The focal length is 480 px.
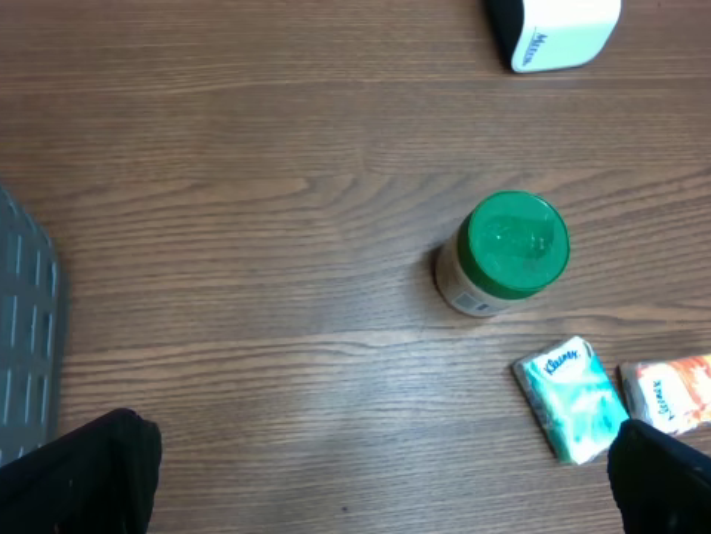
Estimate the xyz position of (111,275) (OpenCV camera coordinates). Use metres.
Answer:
(-0.171, 0.006, 0.347)

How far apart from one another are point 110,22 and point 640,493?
477 mm

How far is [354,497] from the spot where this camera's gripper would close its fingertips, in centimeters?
25.2

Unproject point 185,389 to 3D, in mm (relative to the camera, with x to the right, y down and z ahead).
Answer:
(-113, 82, 329)

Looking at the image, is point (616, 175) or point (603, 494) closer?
point (603, 494)

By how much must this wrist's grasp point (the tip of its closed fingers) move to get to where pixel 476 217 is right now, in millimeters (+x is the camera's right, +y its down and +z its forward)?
(69, -64, 193)

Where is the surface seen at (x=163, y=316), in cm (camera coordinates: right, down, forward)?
(-13.3, 3.5, 34.1)

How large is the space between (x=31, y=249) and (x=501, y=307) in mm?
288

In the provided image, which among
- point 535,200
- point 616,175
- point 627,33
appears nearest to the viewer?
point 535,200

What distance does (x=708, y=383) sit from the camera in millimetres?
324

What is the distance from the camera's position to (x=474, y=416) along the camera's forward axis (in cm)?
33.7

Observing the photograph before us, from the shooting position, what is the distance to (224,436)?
0.322 metres

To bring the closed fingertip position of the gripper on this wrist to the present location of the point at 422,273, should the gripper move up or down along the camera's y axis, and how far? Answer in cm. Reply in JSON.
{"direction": "up", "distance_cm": 2.9}

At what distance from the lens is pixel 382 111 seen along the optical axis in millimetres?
403

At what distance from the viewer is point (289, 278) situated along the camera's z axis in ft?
1.167

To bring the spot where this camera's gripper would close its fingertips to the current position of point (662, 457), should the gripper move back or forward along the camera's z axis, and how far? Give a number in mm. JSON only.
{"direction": "back", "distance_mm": 18}

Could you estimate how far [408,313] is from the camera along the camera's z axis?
35.5cm

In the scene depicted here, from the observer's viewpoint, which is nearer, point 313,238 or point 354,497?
point 354,497

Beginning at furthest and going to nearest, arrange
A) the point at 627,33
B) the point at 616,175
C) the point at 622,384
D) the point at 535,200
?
the point at 627,33
the point at 616,175
the point at 622,384
the point at 535,200

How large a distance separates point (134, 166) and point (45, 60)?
4.71 inches

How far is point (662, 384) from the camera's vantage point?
32.2 centimetres

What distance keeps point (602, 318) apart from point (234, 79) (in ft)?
1.155

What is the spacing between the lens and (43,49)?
0.394 m

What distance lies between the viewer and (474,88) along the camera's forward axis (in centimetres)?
41.7

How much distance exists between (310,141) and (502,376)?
234mm

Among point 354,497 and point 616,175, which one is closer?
point 354,497

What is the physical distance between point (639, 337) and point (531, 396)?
4.27 inches
